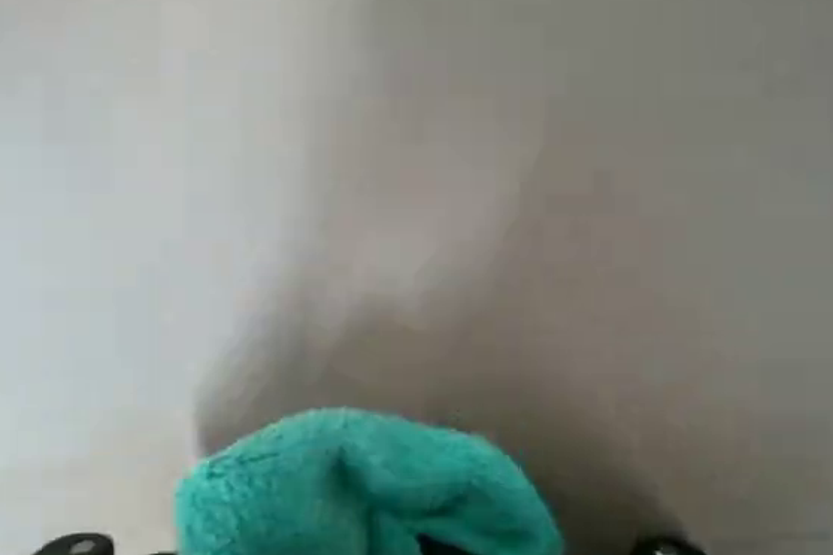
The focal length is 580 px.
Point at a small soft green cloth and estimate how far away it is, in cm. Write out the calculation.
Location: (299, 521)
Opposite edges: (178, 539), (560, 539)
Size in the image = 560 − 178 = 382 px
Real size ≈ 7.2 cm
Depth = focal length × real size ÷ size in the image = 580 × 7.2 ÷ 382 = 10.9 cm
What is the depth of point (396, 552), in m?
0.107
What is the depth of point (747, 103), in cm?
8.8
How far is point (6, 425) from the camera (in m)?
0.166
